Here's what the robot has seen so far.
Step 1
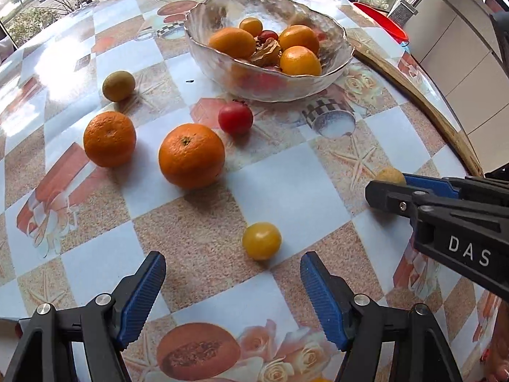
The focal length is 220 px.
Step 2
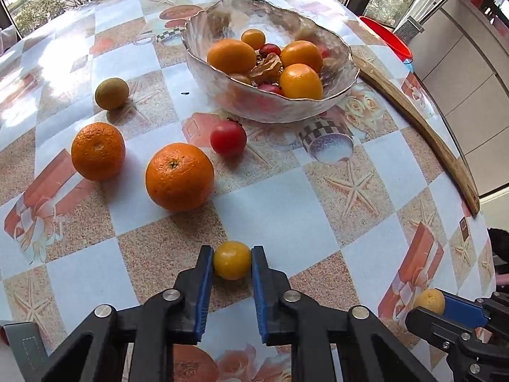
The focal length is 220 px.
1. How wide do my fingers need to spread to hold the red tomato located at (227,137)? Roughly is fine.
1 inch
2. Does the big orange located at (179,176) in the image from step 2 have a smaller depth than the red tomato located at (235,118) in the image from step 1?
yes
